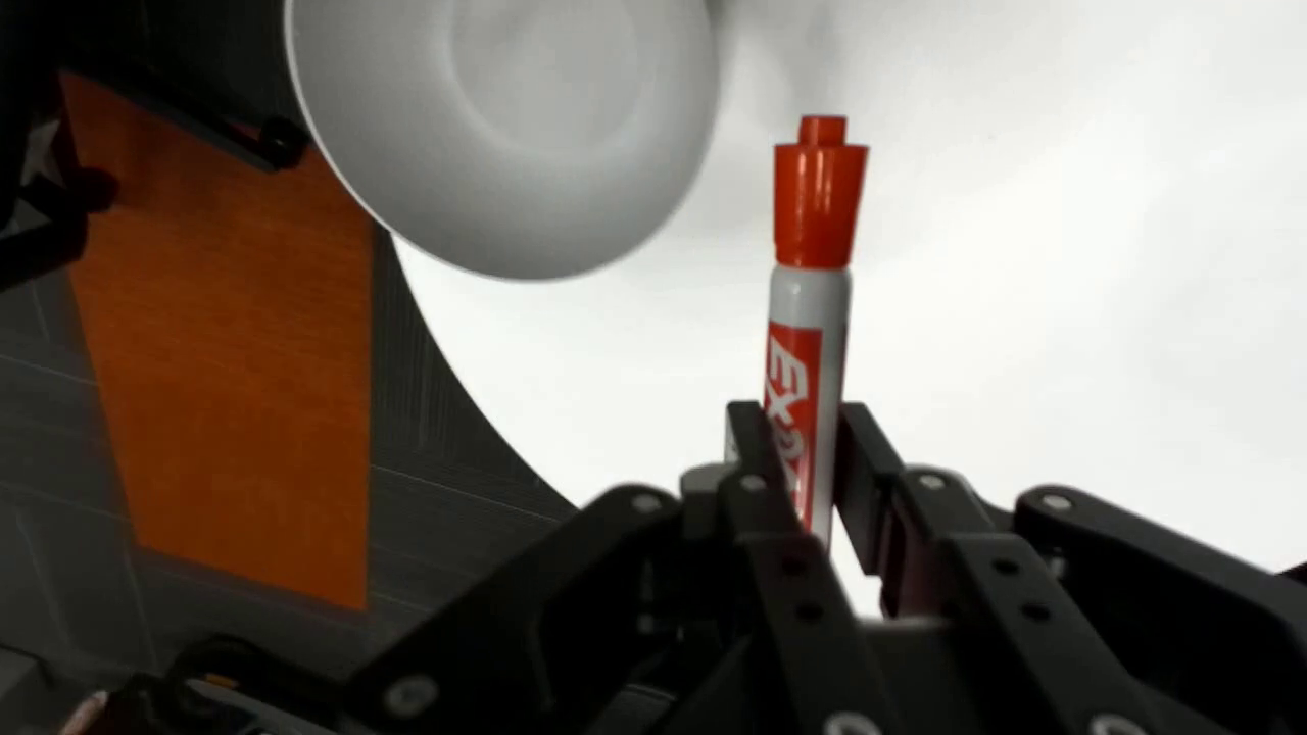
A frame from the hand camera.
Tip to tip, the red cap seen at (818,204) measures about 2.9 centimetres.
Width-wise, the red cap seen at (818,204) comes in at 1.6 centimetres.
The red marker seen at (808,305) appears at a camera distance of 14.9 centimetres.
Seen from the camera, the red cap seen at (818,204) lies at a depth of 14.3 centimetres.
